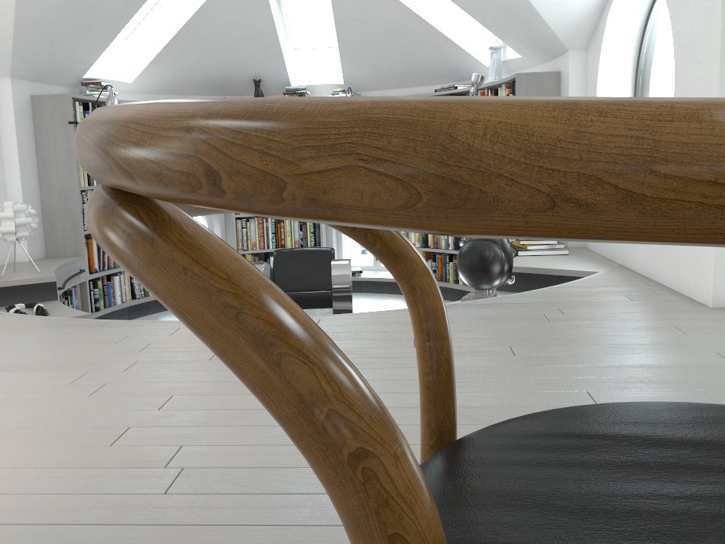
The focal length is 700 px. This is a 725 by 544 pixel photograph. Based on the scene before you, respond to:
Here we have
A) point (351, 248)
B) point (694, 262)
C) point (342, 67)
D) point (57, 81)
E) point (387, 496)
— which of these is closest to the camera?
point (387, 496)

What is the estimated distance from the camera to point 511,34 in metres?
5.59

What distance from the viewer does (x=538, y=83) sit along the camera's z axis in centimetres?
546

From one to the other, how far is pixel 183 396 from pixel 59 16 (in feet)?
13.3

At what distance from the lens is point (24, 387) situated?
7.61 feet

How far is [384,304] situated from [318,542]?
5584mm

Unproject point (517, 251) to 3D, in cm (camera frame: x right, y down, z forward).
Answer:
(111, -15, 499)

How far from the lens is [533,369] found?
2329mm

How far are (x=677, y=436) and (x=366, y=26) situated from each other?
655cm

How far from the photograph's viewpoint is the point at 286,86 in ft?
24.0

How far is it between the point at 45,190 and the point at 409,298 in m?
5.97

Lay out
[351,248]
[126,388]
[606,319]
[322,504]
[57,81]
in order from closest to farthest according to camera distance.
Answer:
[322,504], [126,388], [606,319], [57,81], [351,248]

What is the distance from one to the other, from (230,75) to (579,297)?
4948 millimetres

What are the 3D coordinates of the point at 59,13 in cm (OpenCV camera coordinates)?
(-222, -189, 503)

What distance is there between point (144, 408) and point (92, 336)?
3.54 feet

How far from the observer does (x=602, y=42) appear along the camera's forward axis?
4.74 metres

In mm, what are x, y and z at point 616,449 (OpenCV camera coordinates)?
(181, 126, 500)

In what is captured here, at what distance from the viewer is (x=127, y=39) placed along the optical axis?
6579 millimetres

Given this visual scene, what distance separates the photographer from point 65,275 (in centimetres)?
551

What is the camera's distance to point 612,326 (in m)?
2.88

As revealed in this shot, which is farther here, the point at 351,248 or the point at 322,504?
the point at 351,248

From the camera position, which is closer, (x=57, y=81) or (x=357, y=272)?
(x=57, y=81)

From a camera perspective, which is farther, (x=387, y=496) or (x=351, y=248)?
(x=351, y=248)
